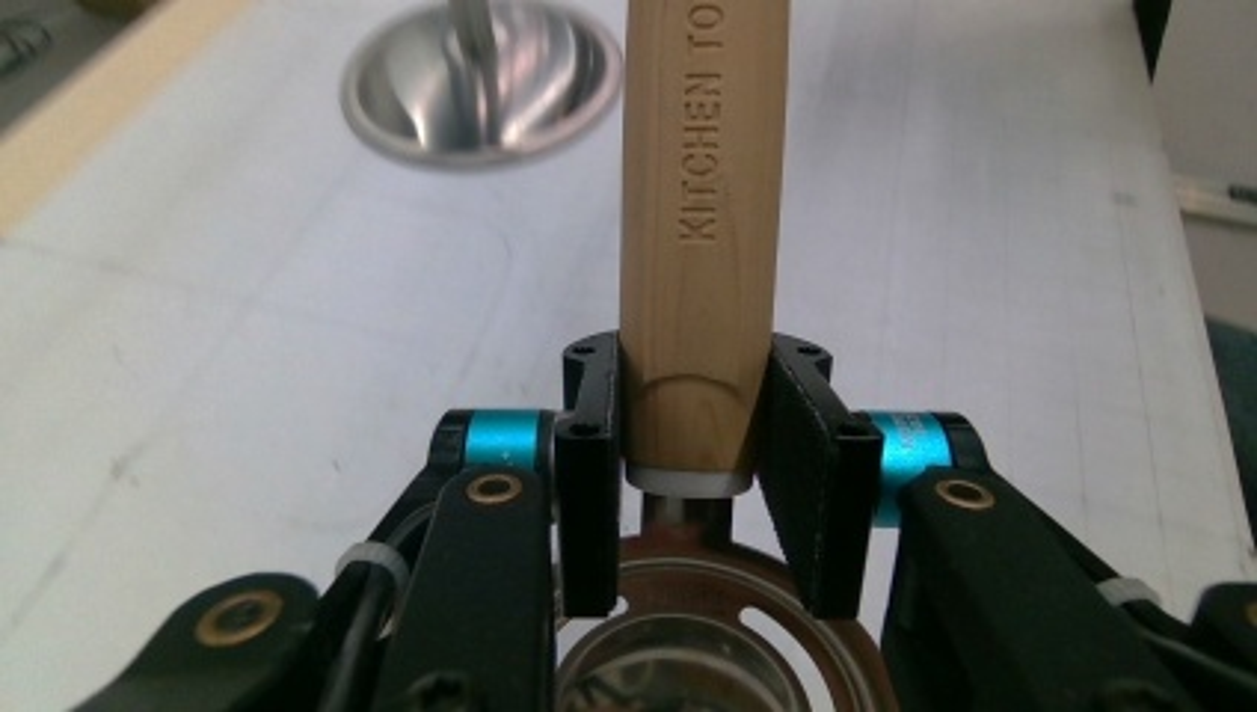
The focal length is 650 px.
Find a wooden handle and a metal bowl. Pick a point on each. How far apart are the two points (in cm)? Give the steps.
Wooden handle: at (704, 81), depth ≈ 8.3 cm
Metal bowl: at (481, 81), depth ≈ 32.9 cm
Gap across the image ≈ 13.5 cm
Depth gap = 32.9 − 8.3 = 24.6 cm
Total distance = √(gap across the image² + depth gap²) = √(13.5² + 24.6²) = 28.1 cm
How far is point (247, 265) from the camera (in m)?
0.28
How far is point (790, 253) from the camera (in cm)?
27.6
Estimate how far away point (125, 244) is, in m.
0.28
